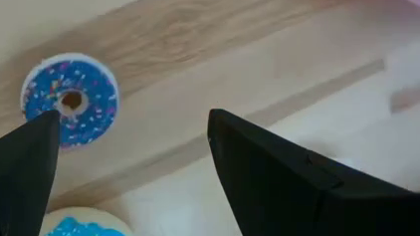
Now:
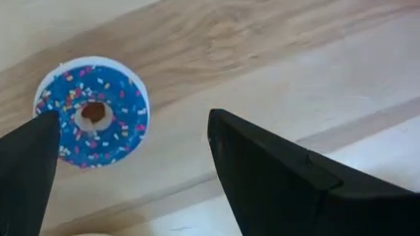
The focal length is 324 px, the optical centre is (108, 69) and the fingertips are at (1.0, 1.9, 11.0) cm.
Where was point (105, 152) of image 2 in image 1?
[82, 133]
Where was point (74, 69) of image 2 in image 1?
[55, 63]
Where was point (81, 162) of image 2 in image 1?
[63, 142]
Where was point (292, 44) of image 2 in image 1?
[231, 40]
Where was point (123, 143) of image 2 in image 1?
[98, 125]
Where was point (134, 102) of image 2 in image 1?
[105, 90]
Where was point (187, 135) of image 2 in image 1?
[151, 117]
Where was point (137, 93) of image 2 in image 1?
[108, 82]
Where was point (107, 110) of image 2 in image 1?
[84, 97]
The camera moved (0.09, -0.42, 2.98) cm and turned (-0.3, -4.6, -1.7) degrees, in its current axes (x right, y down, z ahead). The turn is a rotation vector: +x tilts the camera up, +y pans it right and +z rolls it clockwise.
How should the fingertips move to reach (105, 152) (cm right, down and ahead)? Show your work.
Match in image 1: (82, 133)
Lens distortion: small
Corrected for the turn = (82, 133) rotated by (0.3, 4.6, 1.7) degrees = (106, 131)
Parallax in y = 131 - 152 = -21 px
Pixels from centre = 131 - 69 = 62 px
Depth = (focal length * move down - pixels from centre * move ahead) / parallax = (324 * (-0.42) - 62 * 2.98) / (-21) = (-136.08 - 184.76) / (-21) = -320.84 / (-21) = 15.3 cm
Right of the camera = (x - centre x) * depth / focal length = (105 - 108) * 15.3 / 324 = -0.1 cm
Down from the camera = (y - centre y) * depth / focal length = (152 - 69) * 15.3 / 324 = 3.9 cm
From the fingertips = (right, down, depth) - fingertips = (-0.1, 3.9, 15.3) - (1.0, 1.9, 11.0) = (-1.1, 2.0, 4.3) cm
Would the fingertips close on that exact spot? no
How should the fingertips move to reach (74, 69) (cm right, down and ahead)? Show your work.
Match in image 1: (55, 63)
Lens distortion: small
Corrected for the turn = (55, 63) rotated by (0.3, 4.6, 1.7) degrees = (82, 60)
Parallax in y = 60 - 69 = -9 px, too small to triangulate
Depth by eye ~ 13.3 cm
Right of the camera = (x - centre x) * depth / focal length = (74 - 108) * 13.3 / 324 = -1.4 cm
Down from the camera = (y - centre y) * depth / focal length = (69 - 69) * 13.3 / 324 = 0.0 cm
From the fingertips = (right, down, depth) - fingertips = (-1.4, 0.0, 13.3) - (1.0, 1.9, 11.0) = (-2.4, -1.9, 2.3) cm
Would the fingertips close on that exact spot? no
